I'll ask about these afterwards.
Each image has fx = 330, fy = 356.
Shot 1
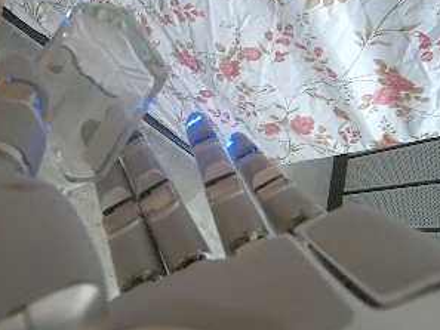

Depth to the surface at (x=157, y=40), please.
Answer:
28.7 inches
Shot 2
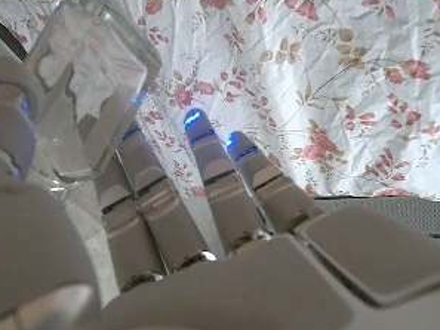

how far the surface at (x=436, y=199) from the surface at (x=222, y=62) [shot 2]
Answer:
19.0 inches
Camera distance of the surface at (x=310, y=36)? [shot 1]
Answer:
23.4 inches
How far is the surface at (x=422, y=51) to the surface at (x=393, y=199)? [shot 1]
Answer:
42.4 inches
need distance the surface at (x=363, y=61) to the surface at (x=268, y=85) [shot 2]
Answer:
6.5 inches
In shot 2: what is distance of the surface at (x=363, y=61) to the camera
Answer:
21.1 inches
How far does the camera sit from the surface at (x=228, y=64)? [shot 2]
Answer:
25.7 inches
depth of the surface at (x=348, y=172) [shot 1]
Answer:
66.8 inches
